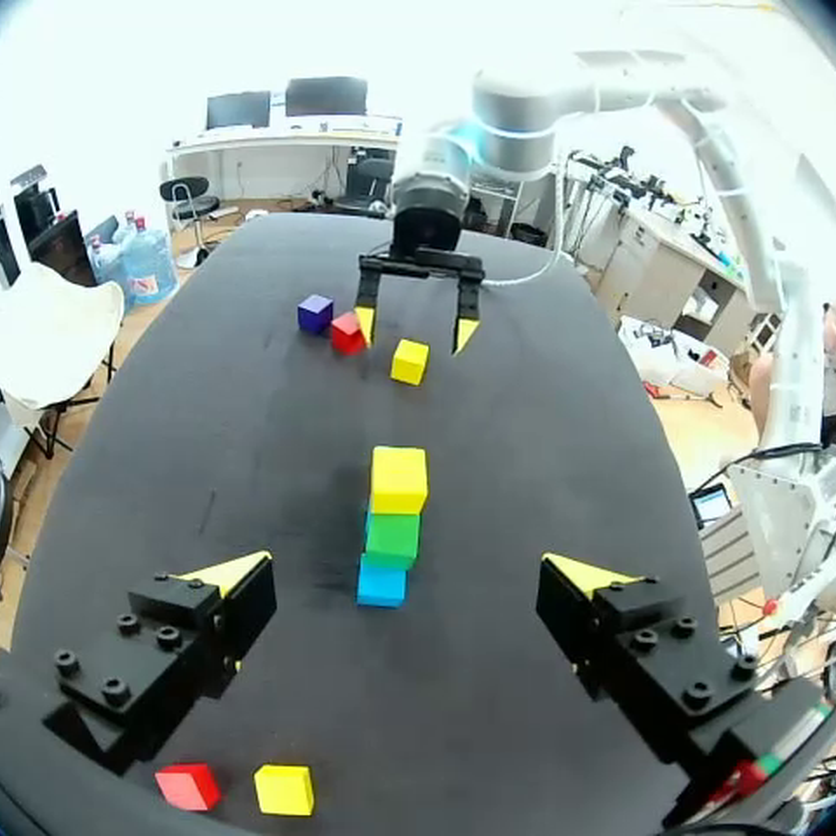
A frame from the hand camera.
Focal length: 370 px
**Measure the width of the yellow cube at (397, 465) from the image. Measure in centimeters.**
about 3.1 centimeters

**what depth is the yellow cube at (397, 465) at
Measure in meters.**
about 0.213 meters

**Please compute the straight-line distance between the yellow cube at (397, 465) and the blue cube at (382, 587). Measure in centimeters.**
about 8.2 centimeters

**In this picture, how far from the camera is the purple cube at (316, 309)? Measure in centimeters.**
about 38.9 centimeters

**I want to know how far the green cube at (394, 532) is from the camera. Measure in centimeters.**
about 21.6 centimeters

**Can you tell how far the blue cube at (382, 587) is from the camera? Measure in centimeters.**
about 22.1 centimeters

